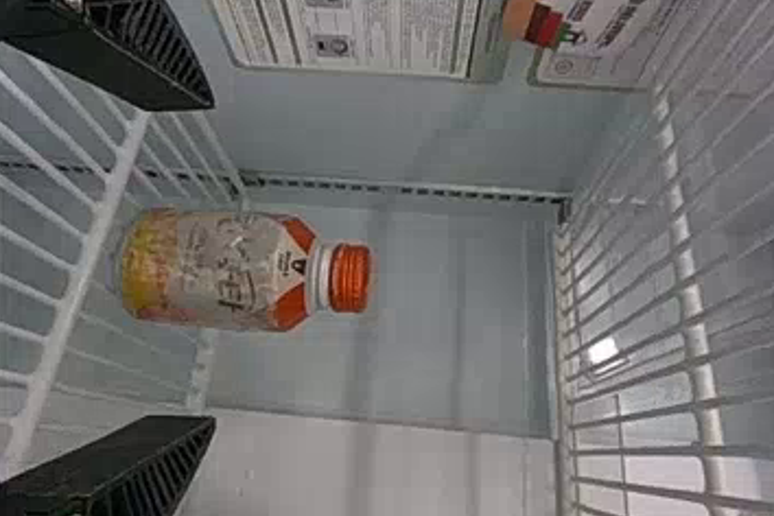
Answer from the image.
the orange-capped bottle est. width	6.0 cm.
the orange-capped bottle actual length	12.6 cm.
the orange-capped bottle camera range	23.7 cm.
